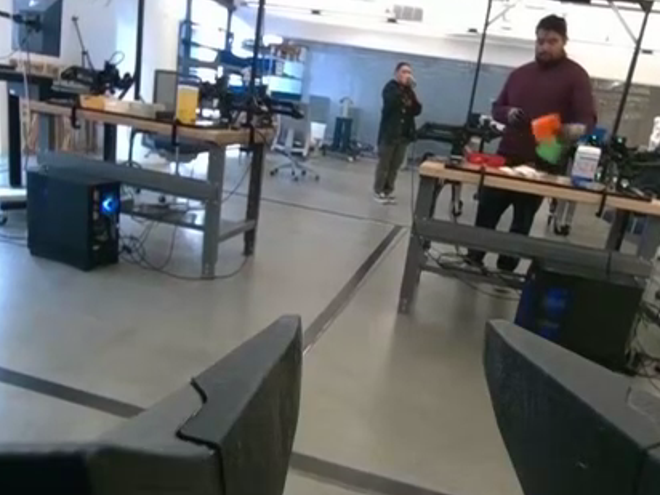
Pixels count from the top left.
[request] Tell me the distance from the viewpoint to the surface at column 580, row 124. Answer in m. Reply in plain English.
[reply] Roughly 2.44 metres from the viewpoint.
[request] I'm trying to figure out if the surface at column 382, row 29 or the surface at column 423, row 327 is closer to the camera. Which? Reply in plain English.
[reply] That's the surface at column 423, row 327.
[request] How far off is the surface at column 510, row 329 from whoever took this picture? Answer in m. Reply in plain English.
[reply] It's 0.10 metres away.
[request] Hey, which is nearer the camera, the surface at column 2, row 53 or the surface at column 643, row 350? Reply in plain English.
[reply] I'd say the surface at column 643, row 350.
